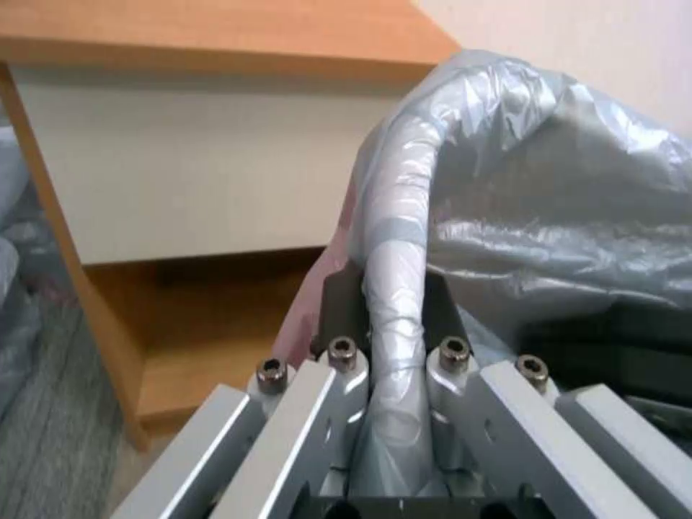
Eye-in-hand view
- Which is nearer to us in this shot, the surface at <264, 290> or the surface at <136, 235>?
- the surface at <136, 235>
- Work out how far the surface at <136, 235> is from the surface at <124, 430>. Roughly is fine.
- 31cm
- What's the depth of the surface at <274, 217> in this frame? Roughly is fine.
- 36cm
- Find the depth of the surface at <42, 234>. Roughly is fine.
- 59cm
